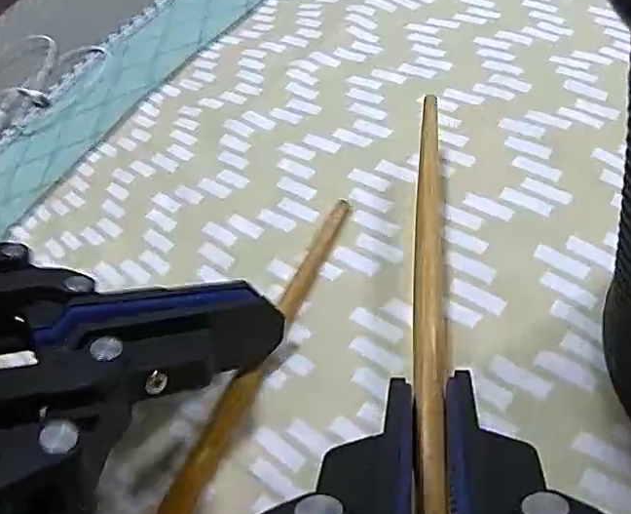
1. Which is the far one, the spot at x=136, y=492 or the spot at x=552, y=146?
spot at x=552, y=146
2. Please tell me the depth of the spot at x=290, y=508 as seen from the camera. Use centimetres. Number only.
8.3
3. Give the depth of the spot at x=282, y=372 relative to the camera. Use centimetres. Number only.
15.9
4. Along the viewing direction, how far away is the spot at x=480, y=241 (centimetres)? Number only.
16.3
